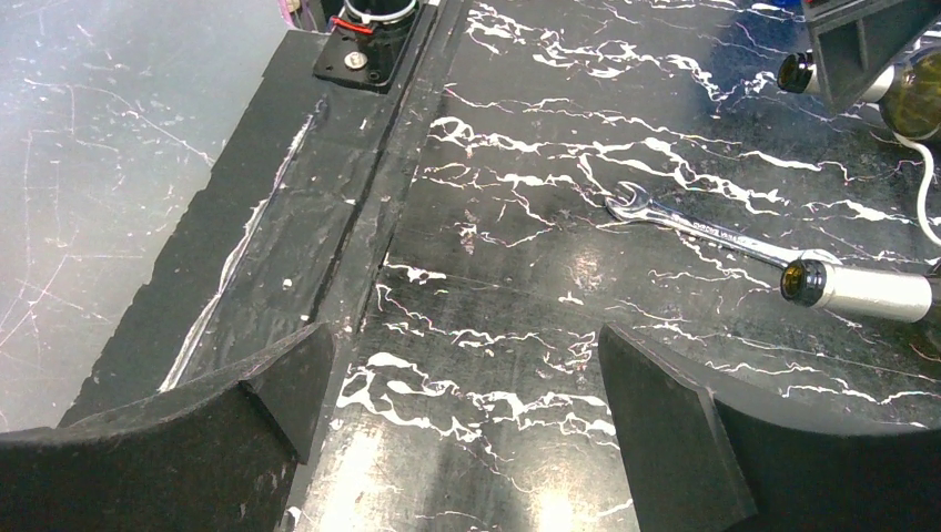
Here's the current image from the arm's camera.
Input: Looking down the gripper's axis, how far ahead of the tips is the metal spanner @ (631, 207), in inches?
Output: roughly 7.3 inches
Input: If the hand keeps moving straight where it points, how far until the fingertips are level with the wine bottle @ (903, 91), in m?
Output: roughly 0.242 meters
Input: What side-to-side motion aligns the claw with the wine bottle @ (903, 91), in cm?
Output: right: 32.5 centimeters
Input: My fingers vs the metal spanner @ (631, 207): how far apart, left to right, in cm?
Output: right: 12.4 centimeters
